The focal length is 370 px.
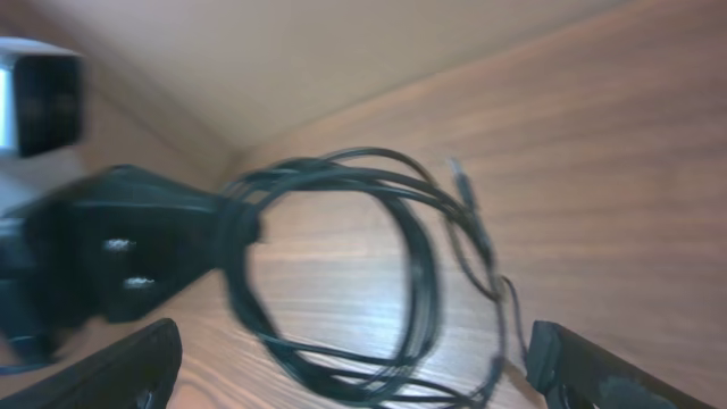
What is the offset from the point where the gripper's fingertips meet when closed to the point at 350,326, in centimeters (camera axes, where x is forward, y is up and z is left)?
(37.7, -12.3, 1.2)

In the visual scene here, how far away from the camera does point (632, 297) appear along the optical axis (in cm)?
30.6

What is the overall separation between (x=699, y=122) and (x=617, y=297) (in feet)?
0.645

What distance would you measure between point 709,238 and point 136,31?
104.1 cm

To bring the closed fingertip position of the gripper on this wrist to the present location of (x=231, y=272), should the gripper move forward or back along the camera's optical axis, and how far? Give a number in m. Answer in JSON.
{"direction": "forward", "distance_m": 0.083}

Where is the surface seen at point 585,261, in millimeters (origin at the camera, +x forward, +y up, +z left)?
(344, -55, -213)

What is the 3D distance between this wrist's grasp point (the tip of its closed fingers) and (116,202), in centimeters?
13.0

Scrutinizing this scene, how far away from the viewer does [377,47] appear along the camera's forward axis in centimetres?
68.7

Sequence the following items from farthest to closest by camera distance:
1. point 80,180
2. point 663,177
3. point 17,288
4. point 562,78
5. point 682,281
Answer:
point 562,78, point 663,177, point 682,281, point 80,180, point 17,288

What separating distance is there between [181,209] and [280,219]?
57.6 cm

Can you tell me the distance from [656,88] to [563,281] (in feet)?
0.810

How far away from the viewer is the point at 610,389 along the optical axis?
67 mm

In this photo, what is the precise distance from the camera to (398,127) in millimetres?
667

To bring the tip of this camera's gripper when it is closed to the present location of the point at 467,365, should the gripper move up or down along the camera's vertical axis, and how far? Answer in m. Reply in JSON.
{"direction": "down", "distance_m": 0.122}

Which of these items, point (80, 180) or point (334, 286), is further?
point (334, 286)

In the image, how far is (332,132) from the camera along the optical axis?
2.674 feet

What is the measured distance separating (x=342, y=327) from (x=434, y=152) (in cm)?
29.0

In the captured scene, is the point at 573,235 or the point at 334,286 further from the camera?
the point at 334,286

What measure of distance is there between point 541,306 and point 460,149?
10.25 inches

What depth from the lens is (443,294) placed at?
0.416 m

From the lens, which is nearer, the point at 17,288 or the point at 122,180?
the point at 17,288

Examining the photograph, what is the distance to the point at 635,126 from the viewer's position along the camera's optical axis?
0.390 meters

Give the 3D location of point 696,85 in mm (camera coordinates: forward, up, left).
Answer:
(376, 121, -347)

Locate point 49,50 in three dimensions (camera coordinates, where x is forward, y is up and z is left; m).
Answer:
(0.160, 0.067, 0.136)

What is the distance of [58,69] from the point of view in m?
0.163

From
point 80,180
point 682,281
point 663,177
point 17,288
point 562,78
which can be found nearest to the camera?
point 17,288

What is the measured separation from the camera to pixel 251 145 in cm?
108.0
